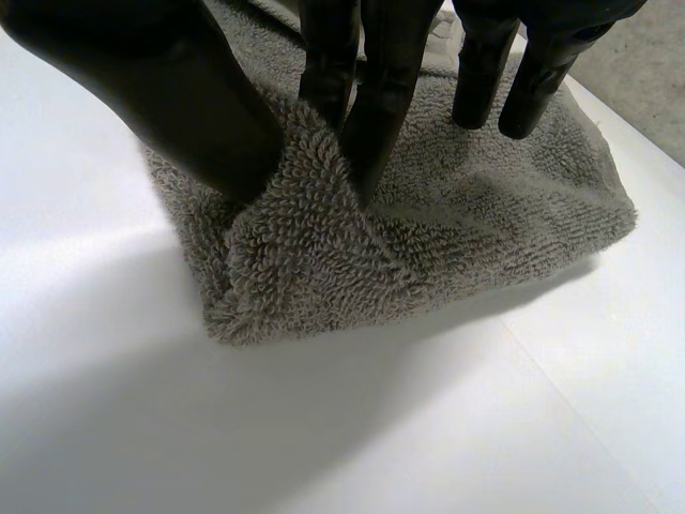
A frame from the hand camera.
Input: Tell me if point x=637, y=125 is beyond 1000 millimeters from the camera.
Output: No
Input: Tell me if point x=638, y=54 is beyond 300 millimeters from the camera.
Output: Yes
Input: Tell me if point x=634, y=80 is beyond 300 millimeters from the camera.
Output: Yes
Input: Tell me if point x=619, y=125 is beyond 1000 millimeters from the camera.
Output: No
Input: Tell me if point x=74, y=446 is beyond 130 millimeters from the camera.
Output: Yes
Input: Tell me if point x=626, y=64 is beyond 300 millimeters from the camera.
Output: Yes
